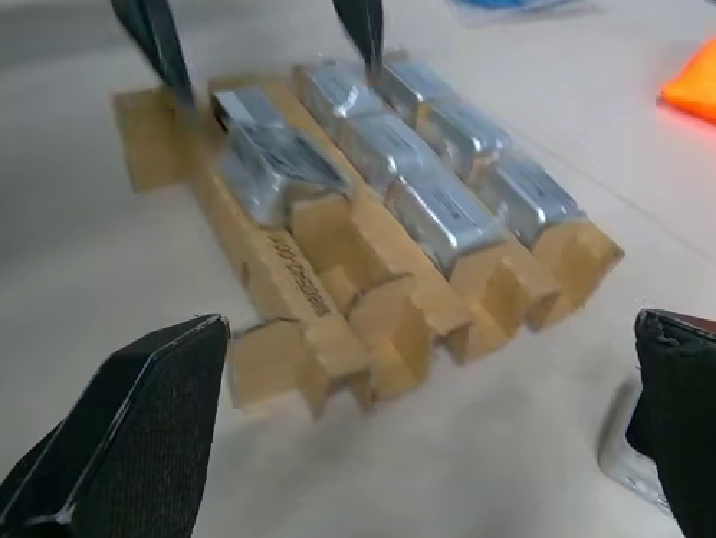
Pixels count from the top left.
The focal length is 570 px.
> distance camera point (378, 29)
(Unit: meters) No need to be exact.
Close to 0.23 m.
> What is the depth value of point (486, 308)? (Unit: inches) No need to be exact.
Estimated at 10 in.
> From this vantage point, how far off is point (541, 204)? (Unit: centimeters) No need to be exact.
It's roughly 25 cm from the lens.
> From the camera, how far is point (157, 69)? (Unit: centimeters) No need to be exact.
Approximately 20 cm.
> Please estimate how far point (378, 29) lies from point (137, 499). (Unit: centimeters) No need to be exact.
Roughly 21 cm.
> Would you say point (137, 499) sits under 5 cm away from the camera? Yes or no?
no
